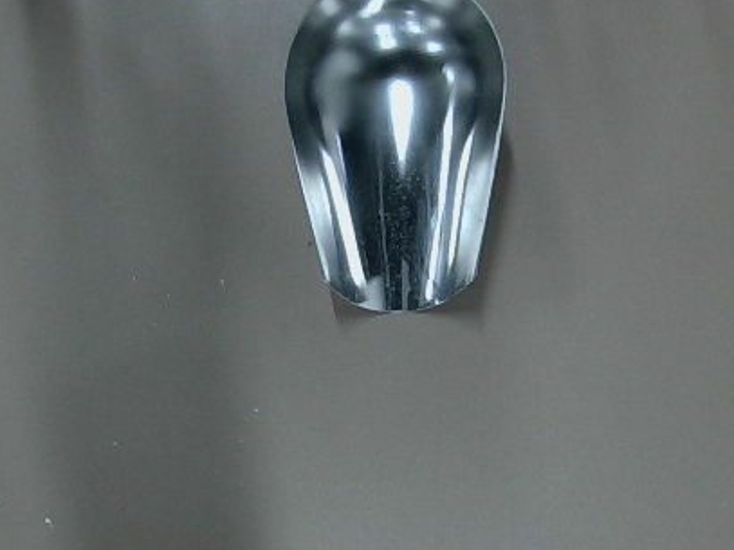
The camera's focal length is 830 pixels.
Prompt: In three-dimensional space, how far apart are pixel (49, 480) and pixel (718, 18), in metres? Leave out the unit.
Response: 0.386

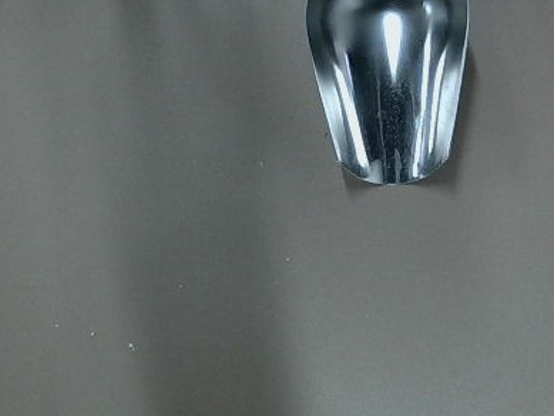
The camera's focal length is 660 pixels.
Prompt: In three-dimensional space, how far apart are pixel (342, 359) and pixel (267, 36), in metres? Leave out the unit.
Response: 0.213

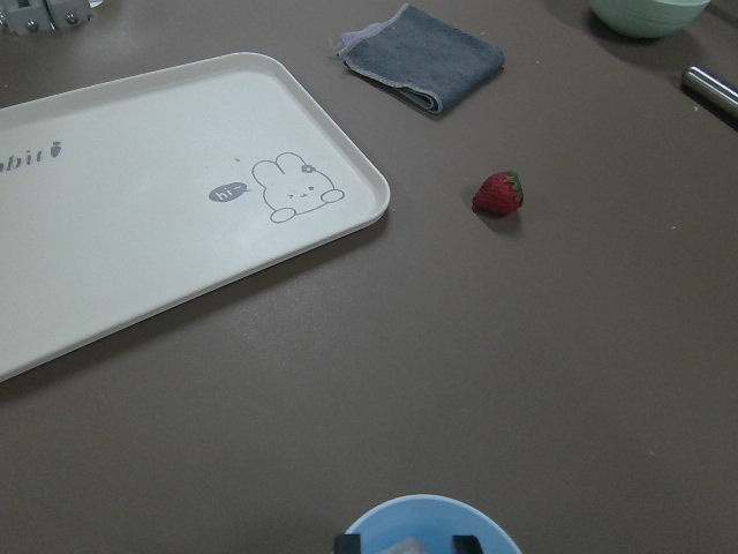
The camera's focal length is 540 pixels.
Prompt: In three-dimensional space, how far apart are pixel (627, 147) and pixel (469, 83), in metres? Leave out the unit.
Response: 0.152

